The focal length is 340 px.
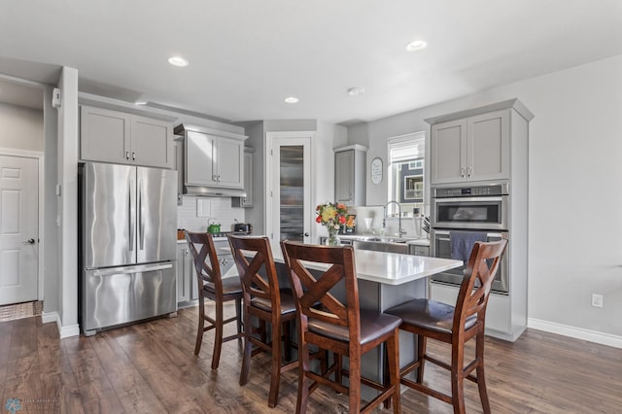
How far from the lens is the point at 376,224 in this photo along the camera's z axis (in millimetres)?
5188

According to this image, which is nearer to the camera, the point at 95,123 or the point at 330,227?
the point at 330,227

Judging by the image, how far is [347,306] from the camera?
1.63 meters

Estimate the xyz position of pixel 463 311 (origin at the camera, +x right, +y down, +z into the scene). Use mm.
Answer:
(768, 528, 1710)

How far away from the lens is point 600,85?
10.5 ft

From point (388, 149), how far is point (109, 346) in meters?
4.17

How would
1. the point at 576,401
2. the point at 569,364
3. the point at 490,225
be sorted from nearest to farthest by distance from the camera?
the point at 576,401 < the point at 569,364 < the point at 490,225

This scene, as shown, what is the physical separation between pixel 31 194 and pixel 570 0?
6.15m

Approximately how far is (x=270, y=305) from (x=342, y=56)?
2287 millimetres

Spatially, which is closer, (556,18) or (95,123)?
(556,18)

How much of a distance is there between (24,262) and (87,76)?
2.80m

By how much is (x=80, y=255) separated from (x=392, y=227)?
3.88 metres

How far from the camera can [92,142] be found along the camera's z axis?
3623 millimetres

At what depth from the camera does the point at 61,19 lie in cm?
251

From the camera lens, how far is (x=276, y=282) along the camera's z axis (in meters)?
2.04

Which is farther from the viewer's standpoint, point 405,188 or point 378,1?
point 405,188

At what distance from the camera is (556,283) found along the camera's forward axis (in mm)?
3400

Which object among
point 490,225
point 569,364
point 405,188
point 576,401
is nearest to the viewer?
point 576,401

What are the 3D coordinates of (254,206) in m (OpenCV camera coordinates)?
(-0.91, -0.01, 5.39)

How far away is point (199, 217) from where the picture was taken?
5.04 meters

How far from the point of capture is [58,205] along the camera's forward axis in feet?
11.9

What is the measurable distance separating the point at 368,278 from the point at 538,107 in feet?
10.2

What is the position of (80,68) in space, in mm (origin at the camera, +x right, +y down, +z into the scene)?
(-2279, -1367, 3342)
